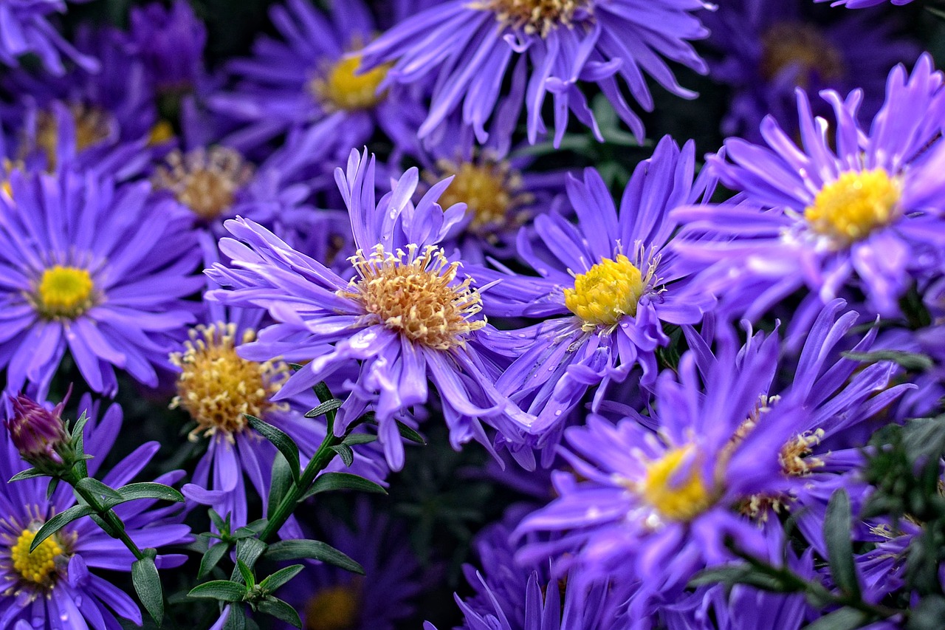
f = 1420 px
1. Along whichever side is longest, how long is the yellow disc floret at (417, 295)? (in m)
roughly 0.015 m
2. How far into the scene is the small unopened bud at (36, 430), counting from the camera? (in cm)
roughly 13.5 cm
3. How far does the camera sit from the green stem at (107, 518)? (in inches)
roughly 5.5 in
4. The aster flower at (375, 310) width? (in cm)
roughly 3.4 cm
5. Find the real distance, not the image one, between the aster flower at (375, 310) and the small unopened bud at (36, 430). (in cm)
roughly 3.4 cm
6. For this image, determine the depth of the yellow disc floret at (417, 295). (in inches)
roughly 5.5 in
